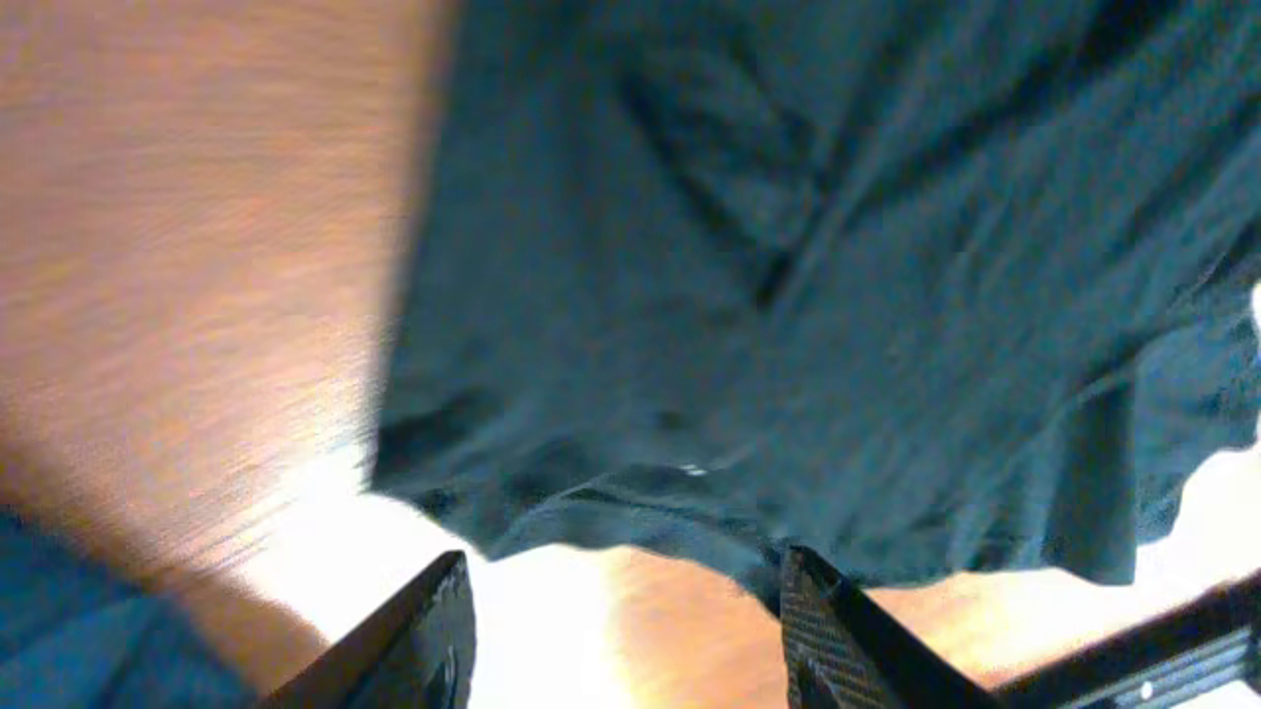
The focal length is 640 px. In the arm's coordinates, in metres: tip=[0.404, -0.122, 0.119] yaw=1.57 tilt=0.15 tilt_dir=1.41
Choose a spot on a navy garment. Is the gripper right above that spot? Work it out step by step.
Navy garment: pixel (103, 648)
Where the gripper would land: (573, 277)
Error right in the image ~ -0.170 m
Error up in the image ~ -0.122 m
Image right, in the arm's axes = (cos(yaw), sin(yaw)) = (cos(1.57), sin(1.57)) = (0.001, 1.000)
Image up, in the arm's axes = (-sin(yaw), cos(yaw)) = (-1.000, 0.001)
Move = error right * image right + error up * image up = -0.170 * (0.001, 1.000) + (-0.122) * (-1.000, 0.001) = (0.122, -0.170) m
Target = tip + move = (0.404, -0.122) + (0.122, -0.170) = (0.526, -0.292) m
Distance to move = sqrt(0.122**2 + (-0.170)**2) = 0.209 m
Lined up (within 0.02 m)? 0.209 >= 0.02, so no
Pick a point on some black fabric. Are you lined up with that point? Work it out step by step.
Black fabric: pixel (834, 272)
Where the gripper would land: (573, 277)
Error right in the image ~ 0.091 m
Error up in the image ~ -0.003 m
Image right, in the arm's axes = (cos(yaw), sin(yaw)) = (cos(1.57), sin(1.57)) = (0.001, 1.000)
Image up, in the arm's axes = (-sin(yaw), cos(yaw)) = (-1.000, 0.001)
Move = error right * image right + error up * image up = 0.091 * (0.001, 1.000) + (-0.003) * (-1.000, 0.001) = (0.003, 0.091) m
Target = tip + move = (0.404, -0.122) + (0.003, 0.091) = (0.407, -0.031) m
Distance to move = sqrt(0.003**2 + 0.091**2) = 0.091 m
Lined up (within 0.02 m)? 0.091 >= 0.02, so no
